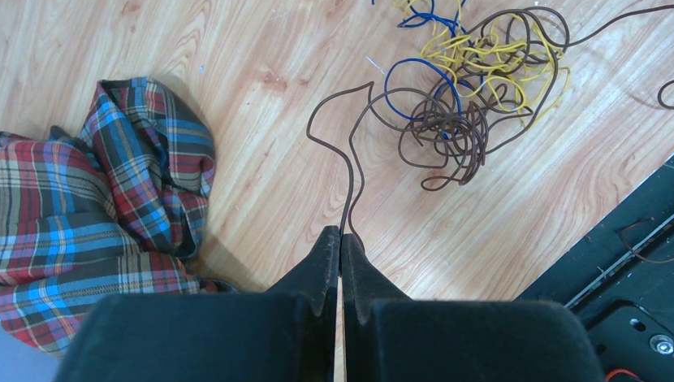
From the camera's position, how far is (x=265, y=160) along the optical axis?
1.116ft

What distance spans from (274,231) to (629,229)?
0.987ft

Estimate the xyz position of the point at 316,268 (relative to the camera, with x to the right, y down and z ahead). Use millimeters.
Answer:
(-6, 22, 98)

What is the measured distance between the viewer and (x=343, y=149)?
1.027ft

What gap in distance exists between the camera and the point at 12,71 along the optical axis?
43.4 centimetres

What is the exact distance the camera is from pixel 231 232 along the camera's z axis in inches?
14.42

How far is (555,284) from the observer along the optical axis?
0.952 ft

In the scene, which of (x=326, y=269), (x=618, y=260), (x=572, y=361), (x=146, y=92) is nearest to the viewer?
(x=572, y=361)

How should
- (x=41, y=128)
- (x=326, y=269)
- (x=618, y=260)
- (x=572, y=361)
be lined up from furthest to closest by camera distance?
(x=41, y=128)
(x=618, y=260)
(x=326, y=269)
(x=572, y=361)

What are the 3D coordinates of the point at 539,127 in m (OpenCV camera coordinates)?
(0.152, -0.048, 0.260)

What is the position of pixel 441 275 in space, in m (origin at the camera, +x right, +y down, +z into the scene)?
(0.091, 0.074, 0.302)

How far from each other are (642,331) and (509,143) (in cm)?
17.0

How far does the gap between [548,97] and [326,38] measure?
0.183 meters

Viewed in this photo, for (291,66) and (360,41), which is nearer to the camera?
(360,41)

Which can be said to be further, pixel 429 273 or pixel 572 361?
pixel 429 273

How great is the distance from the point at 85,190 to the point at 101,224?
3.2 centimetres

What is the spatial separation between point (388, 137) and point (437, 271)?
0.123m

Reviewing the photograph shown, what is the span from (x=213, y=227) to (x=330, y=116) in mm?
173

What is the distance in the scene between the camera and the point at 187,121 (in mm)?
332

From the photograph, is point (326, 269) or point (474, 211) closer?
point (326, 269)

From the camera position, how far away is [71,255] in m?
0.293

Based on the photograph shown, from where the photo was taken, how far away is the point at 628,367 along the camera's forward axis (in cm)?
26.0

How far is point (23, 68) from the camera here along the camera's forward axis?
42.7 centimetres
